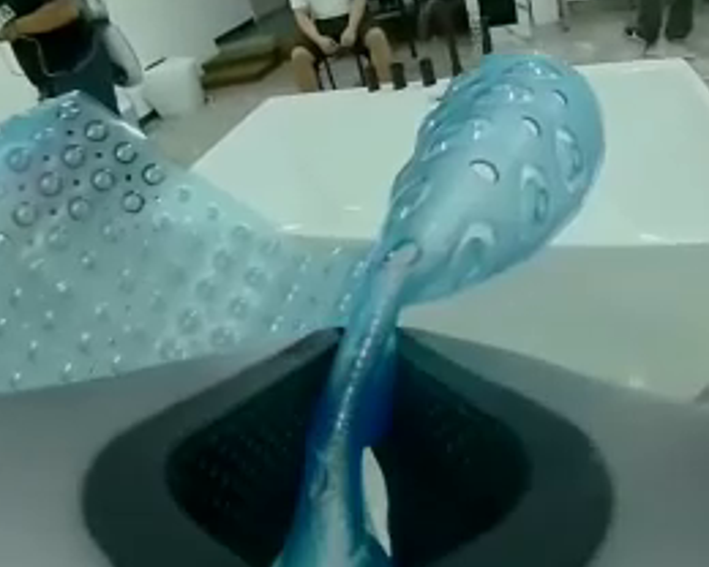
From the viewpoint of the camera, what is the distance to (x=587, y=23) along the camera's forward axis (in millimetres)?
2368

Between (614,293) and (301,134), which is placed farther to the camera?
(301,134)

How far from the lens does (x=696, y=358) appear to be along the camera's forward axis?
77.8 cm

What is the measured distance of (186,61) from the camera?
10.334 ft

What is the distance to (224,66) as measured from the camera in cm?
357.6

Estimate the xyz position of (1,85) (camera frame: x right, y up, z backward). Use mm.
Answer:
(-2728, 1252, -2331)

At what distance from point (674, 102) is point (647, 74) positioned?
0.545 ft

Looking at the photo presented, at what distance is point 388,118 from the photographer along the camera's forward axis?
1.141 m

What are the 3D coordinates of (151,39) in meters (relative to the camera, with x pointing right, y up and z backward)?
(-2.097, 2.283, -3.365)

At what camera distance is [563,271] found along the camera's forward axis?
0.695 m

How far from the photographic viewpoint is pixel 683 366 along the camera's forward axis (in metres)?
0.811

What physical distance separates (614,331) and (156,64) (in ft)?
13.513

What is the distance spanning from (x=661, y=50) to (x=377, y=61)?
1804 mm

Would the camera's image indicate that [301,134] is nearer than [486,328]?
No

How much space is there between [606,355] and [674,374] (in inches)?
7.32

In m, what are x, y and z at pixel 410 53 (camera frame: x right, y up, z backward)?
(0.452, 1.798, -2.889)

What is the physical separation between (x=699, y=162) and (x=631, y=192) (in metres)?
0.159

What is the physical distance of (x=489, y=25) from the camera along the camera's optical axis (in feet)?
7.949

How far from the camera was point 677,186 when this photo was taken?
623 millimetres

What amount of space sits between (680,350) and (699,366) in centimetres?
9.0
